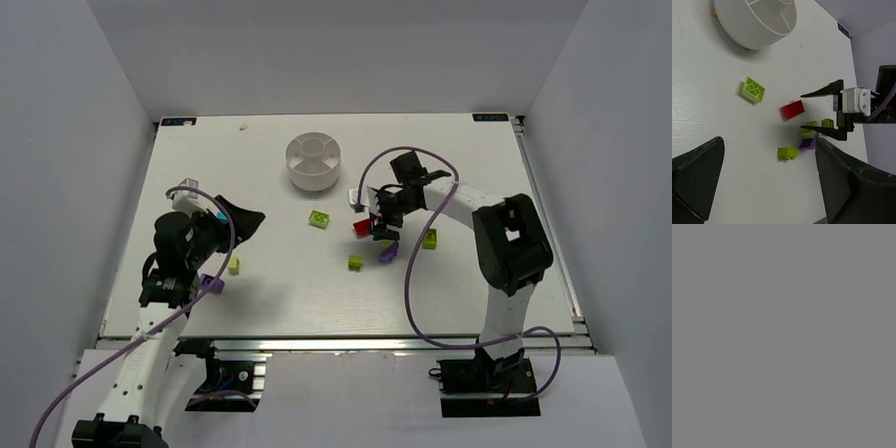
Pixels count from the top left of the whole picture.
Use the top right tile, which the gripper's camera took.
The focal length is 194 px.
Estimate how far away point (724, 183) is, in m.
0.326
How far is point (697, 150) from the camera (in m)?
0.112
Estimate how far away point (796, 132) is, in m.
0.485
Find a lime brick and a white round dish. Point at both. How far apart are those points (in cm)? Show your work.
Lime brick: at (753, 89), depth ≈ 37.7 cm
White round dish: at (755, 20), depth ≈ 31.2 cm
Gap across the image ≈ 10.3 cm
Depth gap = 37.7 - 31.2 = 6.5 cm
Total distance = sqrt(gap across the image^2 + depth gap^2) = sqrt(10.3^2 + 6.5^2) = 12.2 cm
